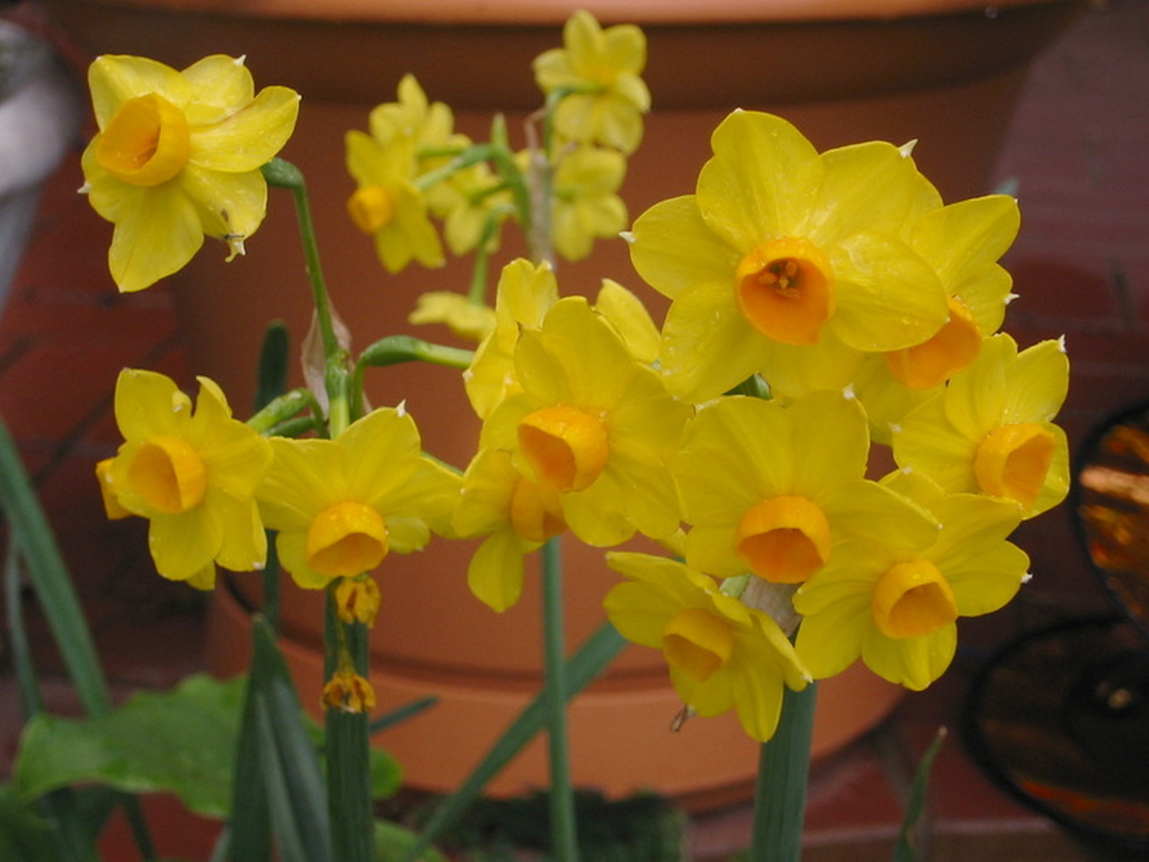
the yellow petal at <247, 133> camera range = 21.9 cm.
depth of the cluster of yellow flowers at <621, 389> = 20.6 cm.
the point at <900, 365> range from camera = 20.0 cm.
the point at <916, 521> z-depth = 19.9 cm.
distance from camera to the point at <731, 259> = 20.2 cm.
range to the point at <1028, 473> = 21.7 cm.
